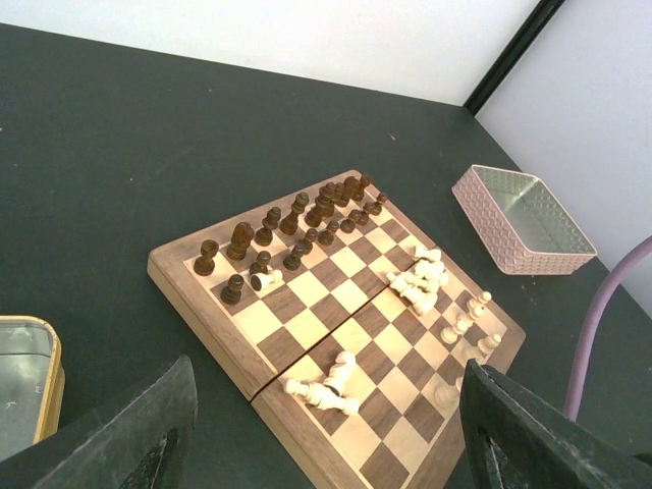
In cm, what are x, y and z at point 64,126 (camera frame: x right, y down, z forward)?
(-26.8, -12.3, 40.2)

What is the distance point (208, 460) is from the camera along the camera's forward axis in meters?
0.270

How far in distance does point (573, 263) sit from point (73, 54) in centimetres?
72.5

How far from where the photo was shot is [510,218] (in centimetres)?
65.7

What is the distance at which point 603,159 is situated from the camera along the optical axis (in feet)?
2.398

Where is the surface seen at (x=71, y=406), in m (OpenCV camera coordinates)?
(-0.167, 0.104, 0.258)

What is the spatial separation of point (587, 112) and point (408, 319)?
0.638 m

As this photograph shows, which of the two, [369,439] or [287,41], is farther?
[287,41]

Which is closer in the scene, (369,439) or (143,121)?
(369,439)

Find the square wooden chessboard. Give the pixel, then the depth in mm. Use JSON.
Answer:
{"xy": [203, 328], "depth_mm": 307}

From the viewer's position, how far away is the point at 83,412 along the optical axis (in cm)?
25.9

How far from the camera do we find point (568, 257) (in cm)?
56.3

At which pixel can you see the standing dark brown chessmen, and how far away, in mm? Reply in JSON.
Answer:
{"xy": [290, 222], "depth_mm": 390}

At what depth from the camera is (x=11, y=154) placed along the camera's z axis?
35.7cm

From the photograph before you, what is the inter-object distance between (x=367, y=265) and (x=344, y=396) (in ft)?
0.474

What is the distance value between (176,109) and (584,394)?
1.957ft

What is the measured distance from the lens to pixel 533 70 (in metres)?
0.834

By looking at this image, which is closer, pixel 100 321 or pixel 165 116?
pixel 100 321

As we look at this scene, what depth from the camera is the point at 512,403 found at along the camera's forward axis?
2.76 inches
